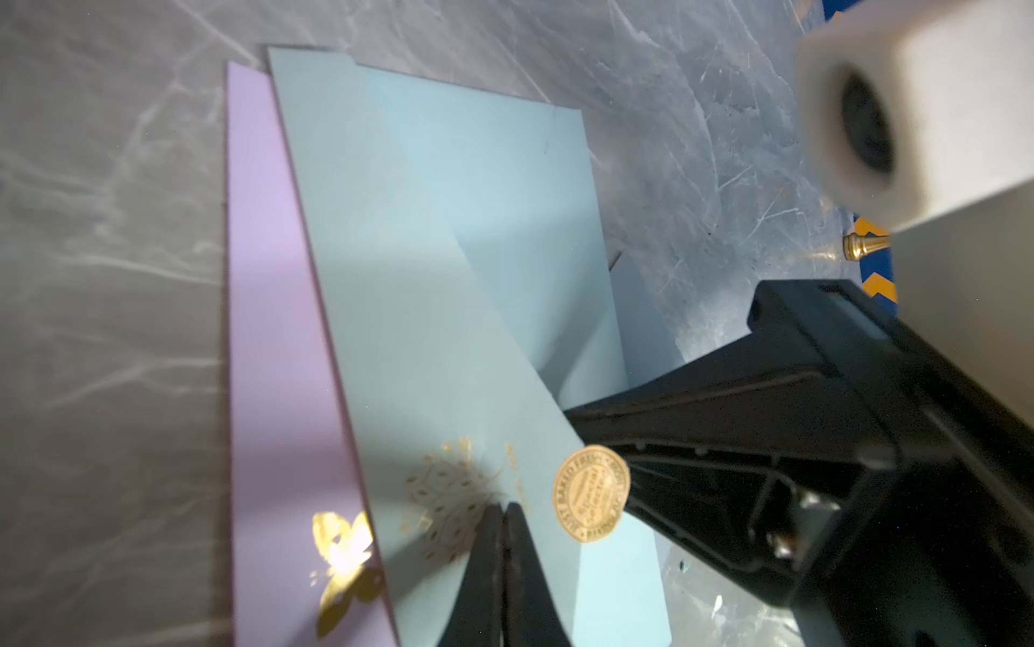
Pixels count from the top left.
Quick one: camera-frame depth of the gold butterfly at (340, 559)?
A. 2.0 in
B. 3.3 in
B. 3.3 in

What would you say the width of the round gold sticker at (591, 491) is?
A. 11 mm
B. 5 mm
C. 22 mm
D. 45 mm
C. 22 mm

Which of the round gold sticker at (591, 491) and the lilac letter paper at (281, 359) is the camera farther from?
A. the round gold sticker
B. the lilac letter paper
A. the round gold sticker

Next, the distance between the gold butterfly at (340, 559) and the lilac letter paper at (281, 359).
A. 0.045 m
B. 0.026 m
A. 0.045 m

